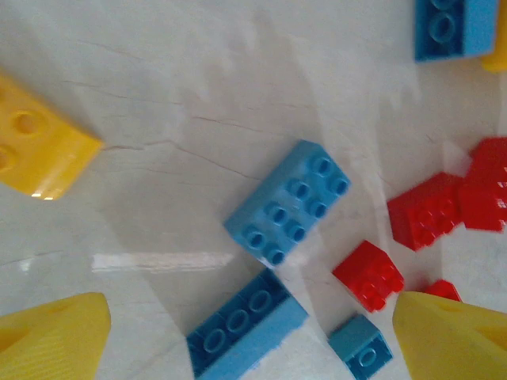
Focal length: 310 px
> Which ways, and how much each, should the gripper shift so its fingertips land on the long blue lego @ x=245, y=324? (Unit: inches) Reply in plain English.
About 0.1 inches left, 2.4 inches down and 1.9 inches forward.
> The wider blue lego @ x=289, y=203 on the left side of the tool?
no
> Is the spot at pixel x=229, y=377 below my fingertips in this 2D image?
Yes.
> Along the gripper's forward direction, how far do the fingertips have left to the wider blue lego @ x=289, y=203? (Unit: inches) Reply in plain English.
The wider blue lego @ x=289, y=203: 2.7 inches.
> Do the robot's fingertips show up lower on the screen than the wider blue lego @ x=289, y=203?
Yes.
